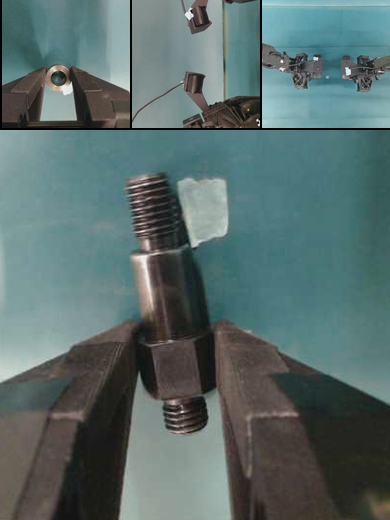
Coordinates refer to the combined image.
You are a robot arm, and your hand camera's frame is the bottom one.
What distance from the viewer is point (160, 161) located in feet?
0.493

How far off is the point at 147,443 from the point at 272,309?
0.051 meters

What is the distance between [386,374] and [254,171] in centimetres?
6.4

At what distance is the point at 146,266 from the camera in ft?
0.521

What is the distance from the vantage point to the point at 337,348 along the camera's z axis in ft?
0.544

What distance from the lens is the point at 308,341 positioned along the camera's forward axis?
0.165 m

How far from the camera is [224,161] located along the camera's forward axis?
15.0 centimetres

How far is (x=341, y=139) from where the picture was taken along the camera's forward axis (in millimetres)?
149

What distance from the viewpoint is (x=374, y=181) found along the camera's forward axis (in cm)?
15.2

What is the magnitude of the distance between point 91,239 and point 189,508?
0.269ft

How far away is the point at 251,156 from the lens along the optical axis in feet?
0.493

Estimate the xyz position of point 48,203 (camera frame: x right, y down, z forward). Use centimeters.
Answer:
(-3.6, -3.0, 15.5)

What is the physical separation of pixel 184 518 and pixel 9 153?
4.35 inches

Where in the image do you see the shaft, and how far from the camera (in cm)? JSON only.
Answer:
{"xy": [164, 297], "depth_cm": 15.9}

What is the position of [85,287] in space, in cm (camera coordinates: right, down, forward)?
(-2.8, -0.9, 16.1)
